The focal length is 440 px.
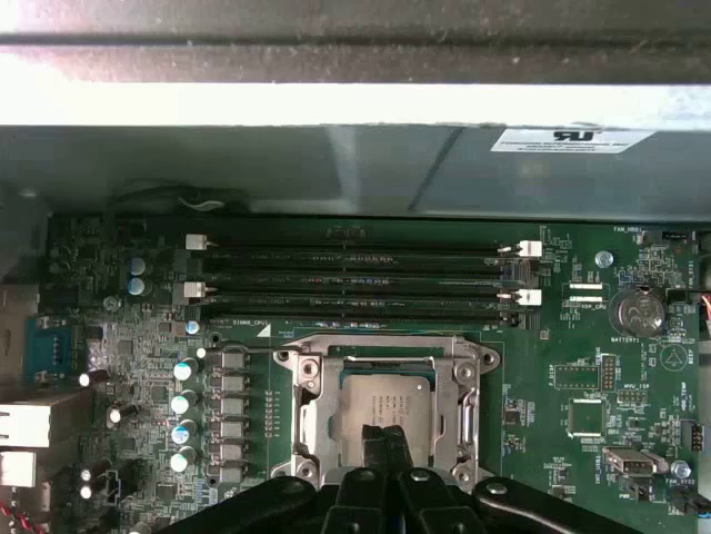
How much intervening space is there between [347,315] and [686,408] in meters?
0.160

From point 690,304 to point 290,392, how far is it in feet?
0.617

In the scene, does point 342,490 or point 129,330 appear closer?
point 342,490

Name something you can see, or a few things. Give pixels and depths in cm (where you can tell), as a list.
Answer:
- coin battery (642, 309): 19.9 cm
- case wall (333, 167)
- cpu cover (462, 384): 19.4 cm

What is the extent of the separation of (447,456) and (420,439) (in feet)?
0.045

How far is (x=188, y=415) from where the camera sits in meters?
0.202

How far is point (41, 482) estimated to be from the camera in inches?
7.16

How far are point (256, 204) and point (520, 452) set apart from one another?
161mm

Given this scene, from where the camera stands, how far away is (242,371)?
201mm

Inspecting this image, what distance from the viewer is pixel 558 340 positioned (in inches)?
7.88

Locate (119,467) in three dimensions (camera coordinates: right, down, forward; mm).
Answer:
(-106, 88, 195)

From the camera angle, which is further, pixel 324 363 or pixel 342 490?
pixel 324 363

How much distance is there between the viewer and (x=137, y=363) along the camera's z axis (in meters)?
0.203

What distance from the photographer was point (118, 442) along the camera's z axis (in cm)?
20.2

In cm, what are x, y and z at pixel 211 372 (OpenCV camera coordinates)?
(-6.6, 4.6, 20.2)

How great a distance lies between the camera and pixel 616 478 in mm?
198

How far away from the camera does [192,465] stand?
201 mm

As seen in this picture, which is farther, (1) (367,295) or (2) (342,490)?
(1) (367,295)
